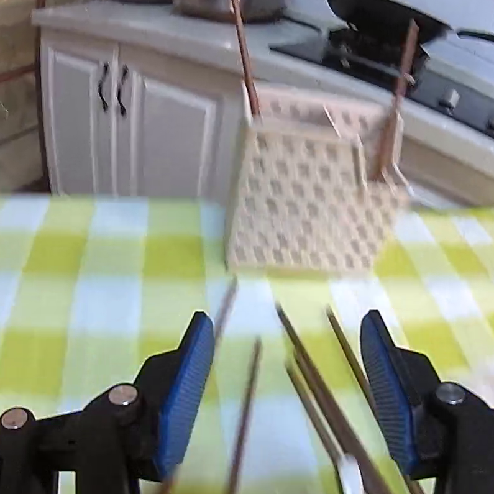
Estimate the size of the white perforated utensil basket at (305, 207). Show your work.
Real size ≈ 16.0 cm
Opposite edges: (308, 270), (335, 97)
Size in the image = √((335 − 308)² + (270 − 97)²) = 175 px
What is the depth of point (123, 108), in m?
0.848
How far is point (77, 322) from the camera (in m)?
0.260
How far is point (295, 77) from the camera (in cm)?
61.1
